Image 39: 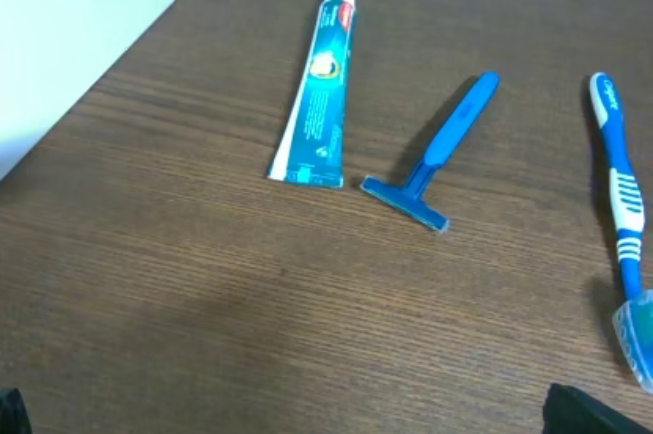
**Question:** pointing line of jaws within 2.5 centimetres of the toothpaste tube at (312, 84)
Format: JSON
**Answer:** {"answer": false}

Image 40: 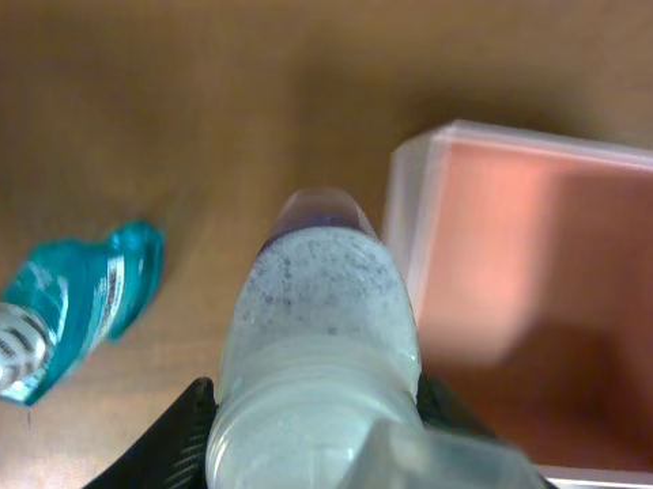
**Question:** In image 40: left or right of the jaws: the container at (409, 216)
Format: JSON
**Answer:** {"answer": "right"}

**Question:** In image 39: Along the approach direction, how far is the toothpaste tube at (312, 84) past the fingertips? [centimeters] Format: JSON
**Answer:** {"answer_cm": 20}

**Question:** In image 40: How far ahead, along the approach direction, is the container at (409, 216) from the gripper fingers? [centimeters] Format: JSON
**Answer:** {"answer_cm": 19}

